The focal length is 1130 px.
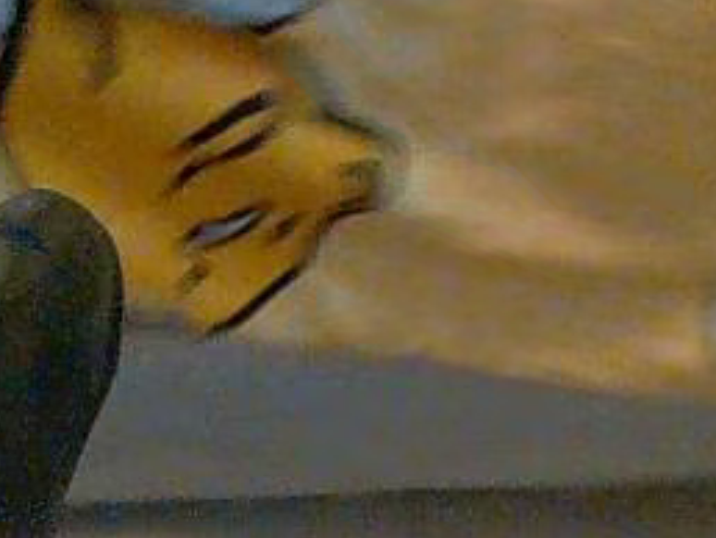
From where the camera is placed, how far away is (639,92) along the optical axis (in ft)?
1.090

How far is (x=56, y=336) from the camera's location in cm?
9.1

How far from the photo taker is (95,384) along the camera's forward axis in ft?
0.342

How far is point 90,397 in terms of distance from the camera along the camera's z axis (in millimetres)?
102

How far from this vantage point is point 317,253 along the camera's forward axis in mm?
373

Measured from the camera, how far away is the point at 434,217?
1.183 feet

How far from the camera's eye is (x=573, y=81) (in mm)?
329

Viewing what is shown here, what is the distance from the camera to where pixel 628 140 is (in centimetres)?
34.7
